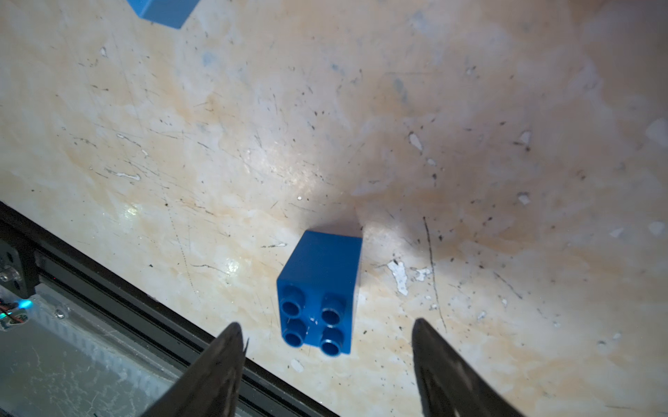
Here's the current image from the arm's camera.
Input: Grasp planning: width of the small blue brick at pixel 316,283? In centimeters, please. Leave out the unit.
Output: 3.2
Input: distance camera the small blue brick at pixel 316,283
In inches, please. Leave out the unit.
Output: 3.7
